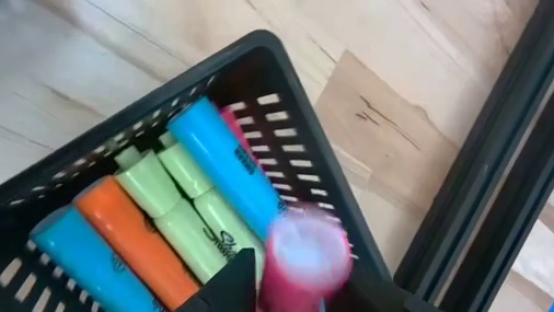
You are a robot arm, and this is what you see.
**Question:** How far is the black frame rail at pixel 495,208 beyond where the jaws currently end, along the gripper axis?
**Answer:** around 0.131 meters

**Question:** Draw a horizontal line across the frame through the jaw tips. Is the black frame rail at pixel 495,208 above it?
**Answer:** yes

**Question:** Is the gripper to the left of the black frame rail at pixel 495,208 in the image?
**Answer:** yes

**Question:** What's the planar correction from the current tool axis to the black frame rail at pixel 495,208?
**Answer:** right by 0.155 meters; down by 0.036 meters

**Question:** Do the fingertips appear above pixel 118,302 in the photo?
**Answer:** yes

